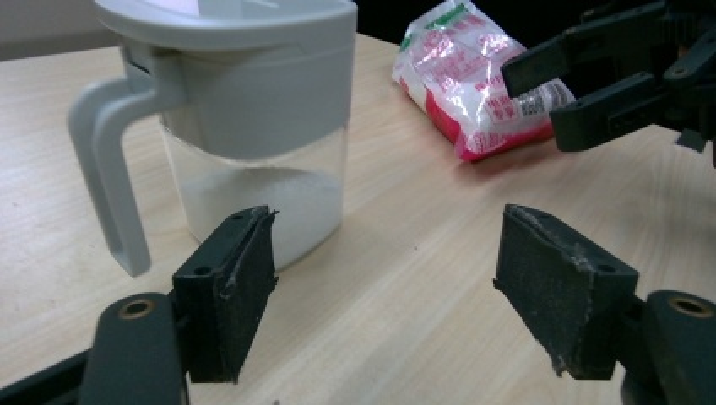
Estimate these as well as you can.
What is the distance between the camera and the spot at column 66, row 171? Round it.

23 cm, roughly.

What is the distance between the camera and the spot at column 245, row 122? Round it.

13 cm, roughly.

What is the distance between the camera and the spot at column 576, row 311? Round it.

7 cm, roughly.

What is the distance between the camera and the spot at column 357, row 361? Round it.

15 cm, roughly.

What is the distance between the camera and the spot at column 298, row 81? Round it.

13 cm, roughly.

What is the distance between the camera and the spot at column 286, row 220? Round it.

16 cm, roughly.

